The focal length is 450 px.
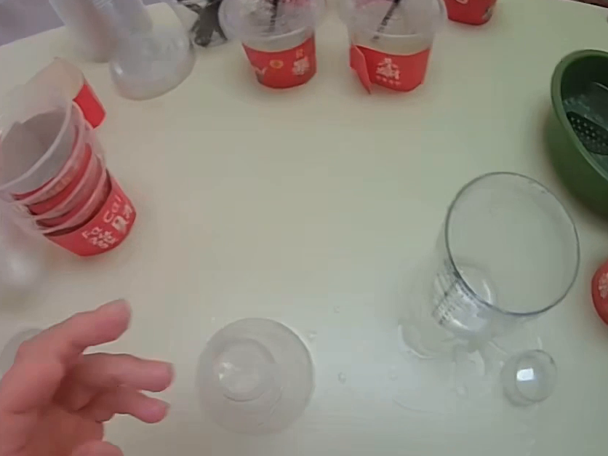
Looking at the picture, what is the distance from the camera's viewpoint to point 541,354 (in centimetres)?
30.4

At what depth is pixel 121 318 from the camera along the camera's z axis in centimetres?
14.8

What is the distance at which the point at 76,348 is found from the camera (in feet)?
0.466

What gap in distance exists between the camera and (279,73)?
1.388ft

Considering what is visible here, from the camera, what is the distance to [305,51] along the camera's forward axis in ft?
1.330

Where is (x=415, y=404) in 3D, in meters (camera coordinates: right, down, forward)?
(0.091, 0.135, 0.324)

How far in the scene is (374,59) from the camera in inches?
15.53

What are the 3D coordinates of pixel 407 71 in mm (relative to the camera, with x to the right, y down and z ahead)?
(104, -151, 410)

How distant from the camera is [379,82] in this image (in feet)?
1.406

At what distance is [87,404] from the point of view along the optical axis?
166 millimetres

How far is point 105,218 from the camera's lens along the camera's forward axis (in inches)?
13.97
